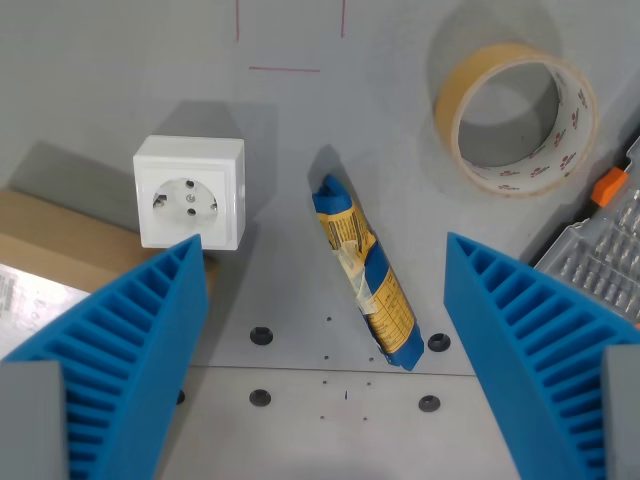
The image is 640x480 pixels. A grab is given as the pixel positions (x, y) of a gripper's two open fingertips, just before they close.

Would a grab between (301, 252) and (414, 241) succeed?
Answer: Yes

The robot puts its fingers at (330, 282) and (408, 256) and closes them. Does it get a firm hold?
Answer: Yes

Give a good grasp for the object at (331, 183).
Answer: [[335, 285], [402, 256]]

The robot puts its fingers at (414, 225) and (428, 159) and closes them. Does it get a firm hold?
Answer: No

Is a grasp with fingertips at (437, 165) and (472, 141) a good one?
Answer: Yes

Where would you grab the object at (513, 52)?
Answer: [[535, 85], [571, 44]]

